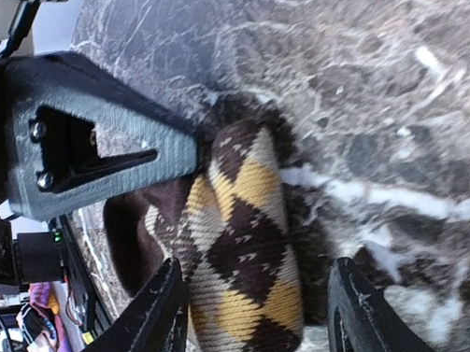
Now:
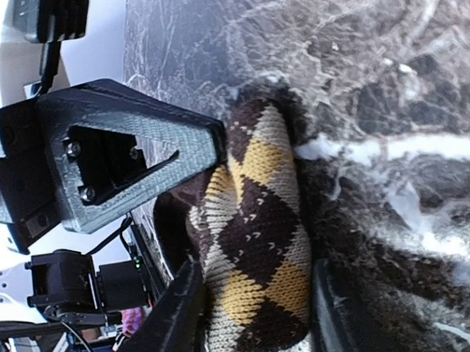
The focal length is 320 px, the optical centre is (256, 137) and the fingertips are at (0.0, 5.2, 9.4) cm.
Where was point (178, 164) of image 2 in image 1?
[152, 166]
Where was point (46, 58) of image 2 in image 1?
[20, 18]
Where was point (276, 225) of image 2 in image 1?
[268, 247]
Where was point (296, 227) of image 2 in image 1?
[285, 247]
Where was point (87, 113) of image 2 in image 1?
[62, 93]
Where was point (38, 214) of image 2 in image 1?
out of view
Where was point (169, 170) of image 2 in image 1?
[142, 170]
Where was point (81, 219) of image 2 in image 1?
[34, 206]
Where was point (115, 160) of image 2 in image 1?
[76, 145]
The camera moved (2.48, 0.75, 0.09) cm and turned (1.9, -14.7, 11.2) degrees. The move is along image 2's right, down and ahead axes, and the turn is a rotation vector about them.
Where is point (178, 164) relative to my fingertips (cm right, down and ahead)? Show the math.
Same point in image 1: (152, 166)
Lens distortion: small
Corrected for the turn = (152, 166) rotated by (-1.9, 14.7, -11.2) degrees = (245, 186)
Disparity in x = 245 - 178 = 67 px
Pixels from centre = 245 - 256 = -11 px
Depth = (focal length * move right - pixels from centre * move ahead) / disparity = (320 * 2.48 - (-11) * 0.09) / 67 = (793.6 - (-0.99)) / 67 = 794.59 / 67 = 11.9 cm
Right of the camera = (x - centre x) * depth / focal length = (178 - 256) * 11.9 / 320 = -2.9 cm
Down from the camera = (y - centre y) * depth / focal length = (164 - 137) * 11.9 / 320 = 1.0 cm
From the fingertips = (right, down, depth) - fingertips = (-2.9, 1.0, 11.9) - (0.0, 5.2, 9.4) = (-2.9, -4.2, 2.5) cm
If I closed now, would that point be between the fingertips? no
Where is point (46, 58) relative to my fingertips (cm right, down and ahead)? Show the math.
Same point in image 1: (20, 18)
Lens distortion: too large to triangulate
Estimated depth ~ 13.1 cm
Right of the camera ~ -10.4 cm
Down from the camera ~ -3.9 cm
From the fingertips = (right, down, depth) - fingertips = (-10.4, -3.9, 13.1) - (0.0, 5.2, 9.4) = (-10.4, -9.1, 3.7) cm
If I closed now, would that point be between the fingertips? no
